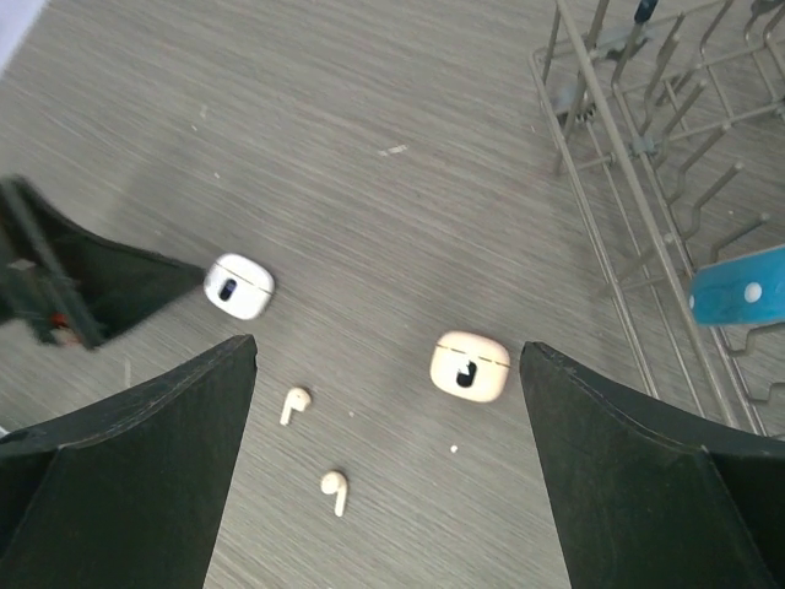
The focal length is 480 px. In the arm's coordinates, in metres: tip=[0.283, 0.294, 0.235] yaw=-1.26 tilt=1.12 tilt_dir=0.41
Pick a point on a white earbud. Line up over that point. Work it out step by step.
White earbud: at (298, 399)
Going straight down, the gripper lands at: (446, 383)
Offset right in the image ≈ -0.112 m
Offset up in the image ≈ -0.010 m
Image right, in the arm's axes = (cos(yaw), sin(yaw)) = (cos(-1.26), sin(-1.26)) = (0.306, -0.952)
Image up, in the arm's axes = (-sin(yaw), cos(yaw)) = (0.952, 0.306)
Move = offset right × image right + offset up × image up = -0.112 × (0.306, -0.952) + (-0.010) × (0.952, 0.306) = (-0.044, 0.104) m
Goal = tip + move = (0.283, 0.294) + (-0.044, 0.104) = (0.239, 0.398) m
Distance to move = √((-0.044)² + 0.104²) = 0.113 m
Lined up to begin with (within 0.02 m)? 0.113 ≥ 0.02, so no
